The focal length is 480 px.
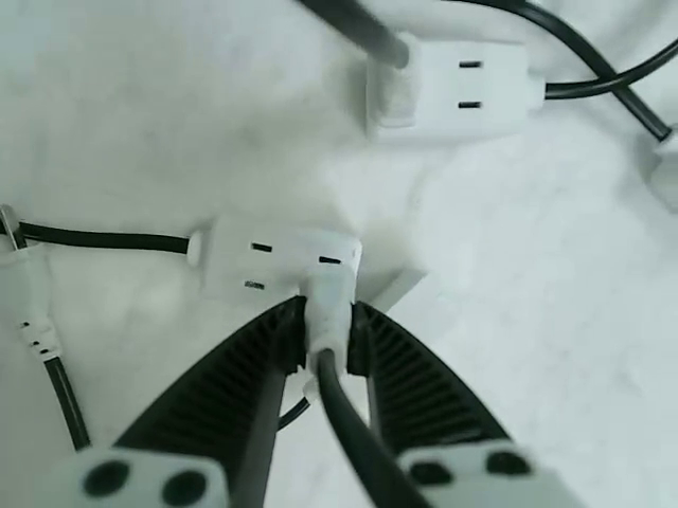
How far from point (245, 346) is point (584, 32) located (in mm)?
157

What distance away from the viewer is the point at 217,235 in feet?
0.52

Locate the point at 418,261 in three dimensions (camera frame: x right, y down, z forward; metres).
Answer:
(0.031, 0.005, 0.171)

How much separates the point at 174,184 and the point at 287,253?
4.8 centimetres

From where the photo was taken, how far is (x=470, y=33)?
0.17 meters

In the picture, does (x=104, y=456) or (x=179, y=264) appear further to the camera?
(x=179, y=264)

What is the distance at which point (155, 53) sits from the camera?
0.16 metres

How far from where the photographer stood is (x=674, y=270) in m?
0.18

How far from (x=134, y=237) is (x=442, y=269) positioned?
10.8 centimetres

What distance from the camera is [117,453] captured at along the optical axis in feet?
0.25

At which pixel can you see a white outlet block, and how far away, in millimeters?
[249, 264], 155 millimeters

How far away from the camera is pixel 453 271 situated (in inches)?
6.77

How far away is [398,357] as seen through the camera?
10.8 centimetres

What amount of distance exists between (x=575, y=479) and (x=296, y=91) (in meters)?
0.17

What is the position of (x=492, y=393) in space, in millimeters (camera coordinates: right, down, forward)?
(58, 53, 176)

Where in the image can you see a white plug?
[323, 287]

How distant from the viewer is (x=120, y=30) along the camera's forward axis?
6.36 inches

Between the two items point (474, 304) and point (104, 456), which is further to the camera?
point (474, 304)
